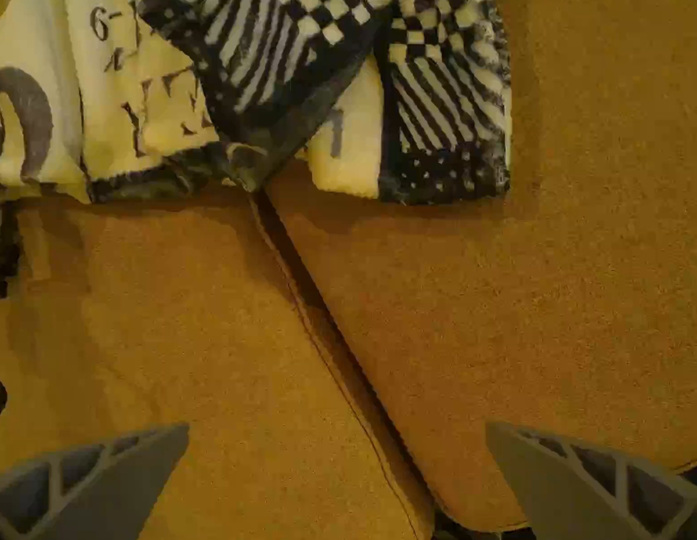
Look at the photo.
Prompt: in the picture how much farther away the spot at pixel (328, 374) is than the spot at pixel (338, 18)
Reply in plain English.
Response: It's 4.5in farther away.

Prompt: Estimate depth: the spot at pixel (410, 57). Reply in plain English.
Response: About 9.5in.

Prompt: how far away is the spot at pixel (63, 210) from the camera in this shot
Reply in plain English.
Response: Approximately 14.2in.

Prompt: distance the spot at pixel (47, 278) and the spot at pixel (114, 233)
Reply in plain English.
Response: approx 3.6in

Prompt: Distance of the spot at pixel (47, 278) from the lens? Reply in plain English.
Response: 14.5in or so.

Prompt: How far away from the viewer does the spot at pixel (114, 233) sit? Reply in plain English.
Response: Maybe 13.7in.

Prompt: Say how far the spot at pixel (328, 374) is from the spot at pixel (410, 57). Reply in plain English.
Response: Looks like 8.8in.

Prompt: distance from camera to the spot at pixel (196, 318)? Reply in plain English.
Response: Roughly 13.2in from the viewpoint.

